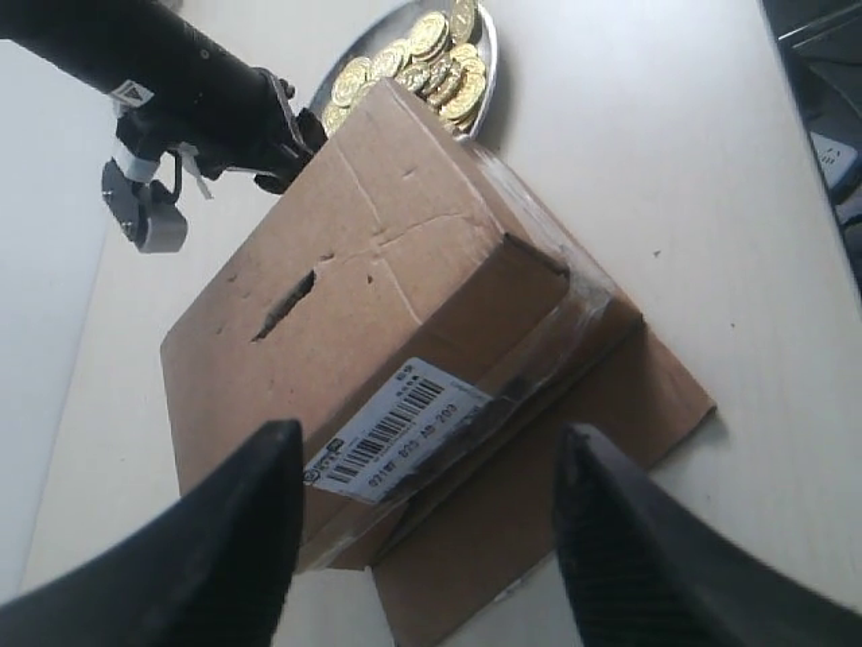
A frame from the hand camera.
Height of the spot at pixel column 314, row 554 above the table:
5.4 centimeters
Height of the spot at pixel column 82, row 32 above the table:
21.1 centimeters
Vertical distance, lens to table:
27.2 centimeters
